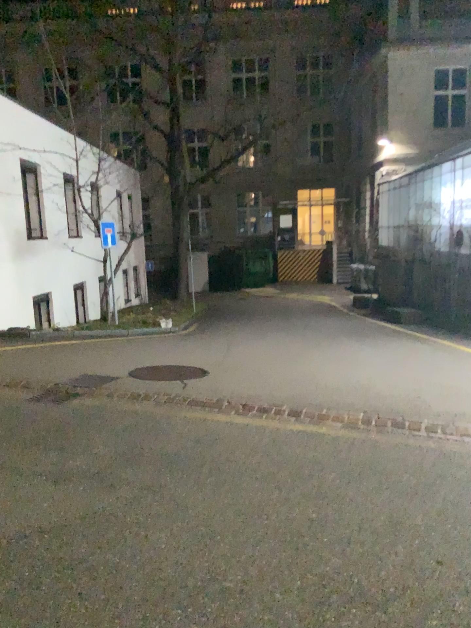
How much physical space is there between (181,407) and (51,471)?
1570mm

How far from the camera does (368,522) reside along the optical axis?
2977 millimetres

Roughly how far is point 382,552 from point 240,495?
3.09 ft

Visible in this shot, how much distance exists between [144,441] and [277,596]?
2003 millimetres

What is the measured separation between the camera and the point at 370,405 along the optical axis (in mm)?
4883

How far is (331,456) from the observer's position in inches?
153

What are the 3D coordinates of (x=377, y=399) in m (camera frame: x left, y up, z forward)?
(-1.38, -0.89, 4.99)

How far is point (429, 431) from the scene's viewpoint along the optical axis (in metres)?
4.29

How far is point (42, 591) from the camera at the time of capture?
2.39 m

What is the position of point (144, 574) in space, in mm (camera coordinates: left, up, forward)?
(436, -1297, 2520)

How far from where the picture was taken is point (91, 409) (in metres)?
4.86

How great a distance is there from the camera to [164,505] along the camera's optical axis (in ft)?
10.4

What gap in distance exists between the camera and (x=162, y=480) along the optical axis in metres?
3.48

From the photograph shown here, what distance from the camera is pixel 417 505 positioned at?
3.17m

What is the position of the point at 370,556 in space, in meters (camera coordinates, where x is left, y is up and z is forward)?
(-0.70, -1.28, 2.66)

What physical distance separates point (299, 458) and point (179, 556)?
1.43 m
